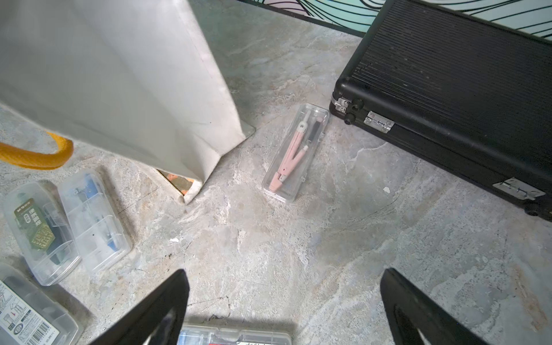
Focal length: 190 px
<question>how about the black case seen at (448, 90), up or down from the tool axis in the gripper cam?</question>
<answer>Up.</answer>
<question>Which direction and how far sideways to align the fingertips with the black case seen at (448, 90)? Roughly is fine.</question>
<answer>20 centimeters to the right.</answer>
<question>The black case seen at (448, 90): how far in front of the fingers, along the direction the hand points? Roughly is fine.</question>
<answer>19 centimeters.</answer>
